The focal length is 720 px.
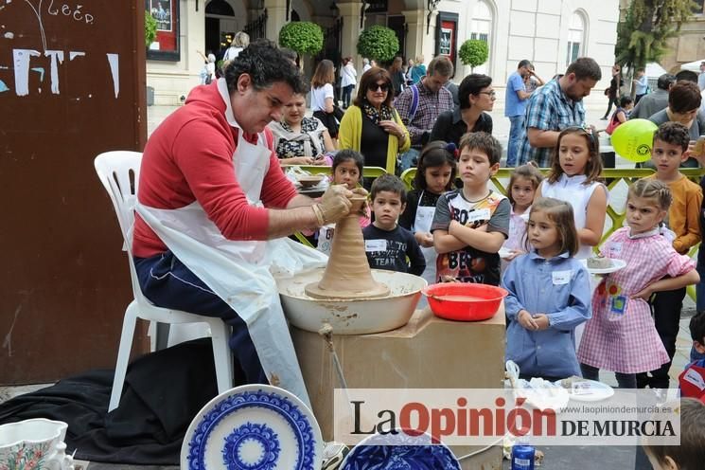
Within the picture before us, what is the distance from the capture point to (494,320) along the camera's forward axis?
103 inches

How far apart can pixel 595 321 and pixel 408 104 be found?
11.1 ft

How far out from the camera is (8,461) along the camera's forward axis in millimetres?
2176

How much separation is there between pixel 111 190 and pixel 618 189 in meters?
4.99

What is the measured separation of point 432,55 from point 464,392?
78.6 feet

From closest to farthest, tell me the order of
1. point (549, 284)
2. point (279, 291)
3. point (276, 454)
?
point (276, 454) < point (279, 291) < point (549, 284)

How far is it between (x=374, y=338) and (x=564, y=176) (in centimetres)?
204

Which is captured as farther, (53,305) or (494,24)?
(494,24)

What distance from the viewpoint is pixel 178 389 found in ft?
9.66

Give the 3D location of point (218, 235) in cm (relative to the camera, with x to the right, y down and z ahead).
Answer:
(-54, 0, 287)

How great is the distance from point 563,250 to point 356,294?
1225 millimetres

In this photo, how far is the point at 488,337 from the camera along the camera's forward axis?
8.51ft

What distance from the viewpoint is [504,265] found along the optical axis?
4441 mm

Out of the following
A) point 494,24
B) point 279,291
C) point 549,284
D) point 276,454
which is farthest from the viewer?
point 494,24

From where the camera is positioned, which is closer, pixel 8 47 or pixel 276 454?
pixel 276 454

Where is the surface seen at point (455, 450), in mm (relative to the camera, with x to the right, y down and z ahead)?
(387, 807, 2691)

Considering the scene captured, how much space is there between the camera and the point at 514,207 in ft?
15.1

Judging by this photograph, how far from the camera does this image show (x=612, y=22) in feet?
95.5

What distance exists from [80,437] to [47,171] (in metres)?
1.46

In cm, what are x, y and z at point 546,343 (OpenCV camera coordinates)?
(87, 48, 321)

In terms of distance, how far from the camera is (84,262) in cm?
382

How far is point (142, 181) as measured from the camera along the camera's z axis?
290cm
